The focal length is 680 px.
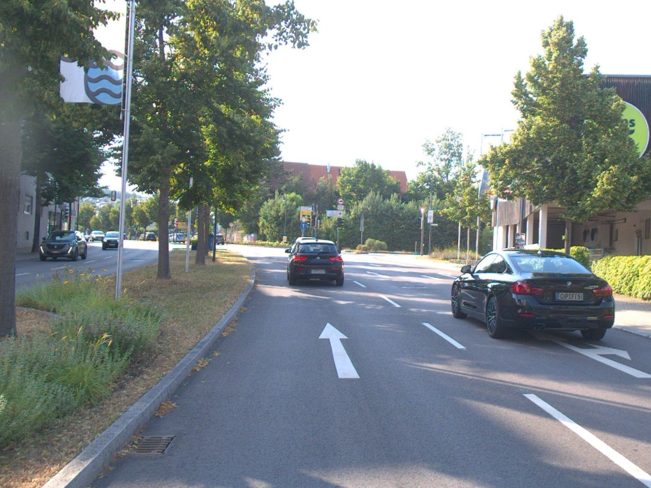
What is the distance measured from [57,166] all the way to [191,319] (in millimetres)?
34288

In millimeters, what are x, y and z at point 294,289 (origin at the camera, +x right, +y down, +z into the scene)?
(-903, 1267, 20053)

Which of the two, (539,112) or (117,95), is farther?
(539,112)

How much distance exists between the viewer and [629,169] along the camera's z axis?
23180 mm

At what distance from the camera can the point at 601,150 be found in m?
22.0

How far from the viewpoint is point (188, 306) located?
13584mm

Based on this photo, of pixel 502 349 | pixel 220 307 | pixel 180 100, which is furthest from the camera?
pixel 180 100

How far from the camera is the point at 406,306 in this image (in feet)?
51.1

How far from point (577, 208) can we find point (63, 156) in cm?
3189

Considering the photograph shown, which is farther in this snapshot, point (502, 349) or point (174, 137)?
point (174, 137)

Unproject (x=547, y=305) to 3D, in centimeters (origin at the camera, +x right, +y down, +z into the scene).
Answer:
(319, 84, 966)

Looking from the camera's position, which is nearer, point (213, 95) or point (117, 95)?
point (117, 95)

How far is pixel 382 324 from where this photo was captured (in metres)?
12.2

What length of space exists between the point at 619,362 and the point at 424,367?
8.81ft

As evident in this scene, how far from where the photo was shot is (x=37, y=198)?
53.7 metres

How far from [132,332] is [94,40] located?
3145 millimetres

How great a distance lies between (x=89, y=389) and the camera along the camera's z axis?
19.9 feet

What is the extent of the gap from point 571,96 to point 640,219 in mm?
18582

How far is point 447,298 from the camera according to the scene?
58.7 ft

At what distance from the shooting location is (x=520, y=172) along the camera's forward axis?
25253 millimetres

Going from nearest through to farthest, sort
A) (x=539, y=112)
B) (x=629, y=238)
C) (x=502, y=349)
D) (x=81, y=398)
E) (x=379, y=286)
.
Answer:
(x=81, y=398) < (x=502, y=349) < (x=379, y=286) < (x=539, y=112) < (x=629, y=238)

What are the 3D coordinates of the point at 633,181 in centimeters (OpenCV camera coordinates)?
(1077, -206, 2327)

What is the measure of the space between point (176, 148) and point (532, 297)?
10.1m
